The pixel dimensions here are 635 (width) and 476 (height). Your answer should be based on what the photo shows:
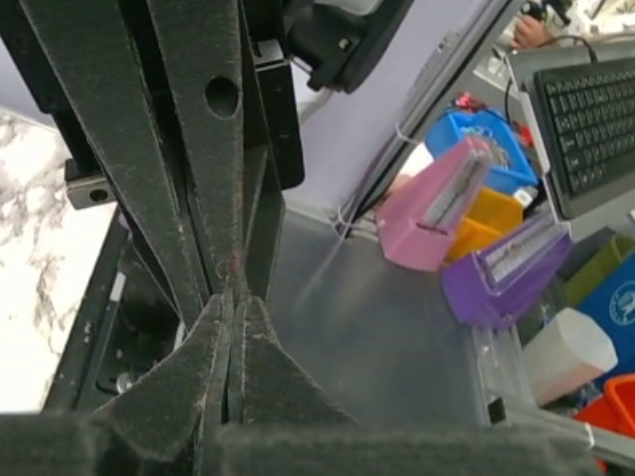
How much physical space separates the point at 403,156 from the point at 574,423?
1.389 ft

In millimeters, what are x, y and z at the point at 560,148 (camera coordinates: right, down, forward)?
(231, -86, 619)

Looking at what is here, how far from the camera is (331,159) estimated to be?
35.15 inches

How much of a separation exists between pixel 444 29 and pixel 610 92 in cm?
19.8

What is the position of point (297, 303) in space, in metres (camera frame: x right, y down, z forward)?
(-0.027, 0.084, 0.811)

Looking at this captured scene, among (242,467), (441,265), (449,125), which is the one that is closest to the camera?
(242,467)

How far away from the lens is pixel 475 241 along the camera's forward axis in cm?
98.4

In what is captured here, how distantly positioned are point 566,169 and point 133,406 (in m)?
0.606

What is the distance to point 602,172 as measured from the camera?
26.46 inches

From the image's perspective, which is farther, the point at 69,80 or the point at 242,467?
the point at 69,80

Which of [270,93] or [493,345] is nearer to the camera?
[270,93]

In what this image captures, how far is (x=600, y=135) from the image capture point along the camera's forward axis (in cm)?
68.1

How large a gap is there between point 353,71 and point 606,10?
1166 mm

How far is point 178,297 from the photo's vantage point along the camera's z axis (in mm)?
153

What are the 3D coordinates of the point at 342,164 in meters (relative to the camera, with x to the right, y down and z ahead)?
(0.034, -0.105, 0.898)

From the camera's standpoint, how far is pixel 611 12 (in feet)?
4.698

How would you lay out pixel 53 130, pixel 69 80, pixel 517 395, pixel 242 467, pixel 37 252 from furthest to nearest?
pixel 517 395 → pixel 53 130 → pixel 37 252 → pixel 69 80 → pixel 242 467

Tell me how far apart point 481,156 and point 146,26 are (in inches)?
30.31

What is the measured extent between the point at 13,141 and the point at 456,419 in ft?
2.169

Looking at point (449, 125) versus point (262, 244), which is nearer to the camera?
point (262, 244)

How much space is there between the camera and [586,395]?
2.092 m

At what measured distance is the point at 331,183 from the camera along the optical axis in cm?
92.3

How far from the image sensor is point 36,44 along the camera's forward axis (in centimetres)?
14.8
